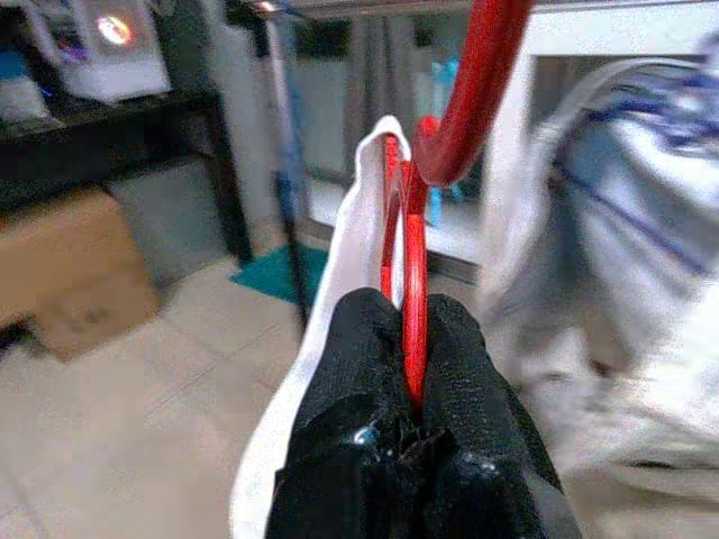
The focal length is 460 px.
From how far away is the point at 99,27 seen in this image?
3.642 ft

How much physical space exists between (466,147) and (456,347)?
3.1 centimetres

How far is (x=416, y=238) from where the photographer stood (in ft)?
0.271

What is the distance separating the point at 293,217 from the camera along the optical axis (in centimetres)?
51.8

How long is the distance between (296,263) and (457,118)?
493 mm

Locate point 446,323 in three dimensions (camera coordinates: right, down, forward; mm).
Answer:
(15, 10, 76)

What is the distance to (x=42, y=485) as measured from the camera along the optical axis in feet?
2.953

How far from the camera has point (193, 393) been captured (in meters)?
1.042

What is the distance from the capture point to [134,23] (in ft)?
3.814

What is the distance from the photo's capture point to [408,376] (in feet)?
0.229

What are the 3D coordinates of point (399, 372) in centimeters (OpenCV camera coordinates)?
(0.6, 1.7, 6.9)

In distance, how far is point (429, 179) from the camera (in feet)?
0.215

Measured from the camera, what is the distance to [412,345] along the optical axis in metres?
0.072

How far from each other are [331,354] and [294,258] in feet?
1.554

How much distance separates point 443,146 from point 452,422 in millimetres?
37

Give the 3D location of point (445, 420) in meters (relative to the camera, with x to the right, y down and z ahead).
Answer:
(0.012, 0.021, 0.061)
